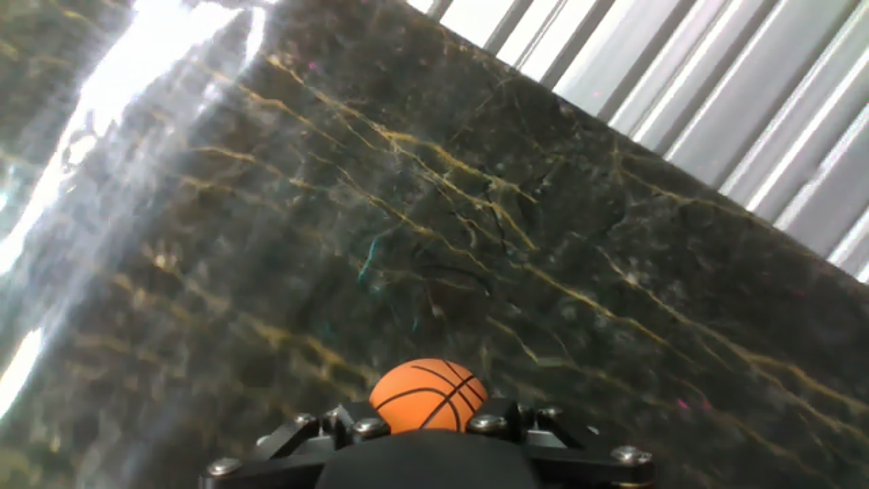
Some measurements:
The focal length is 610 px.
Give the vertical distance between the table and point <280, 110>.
Its height is 0 mm.
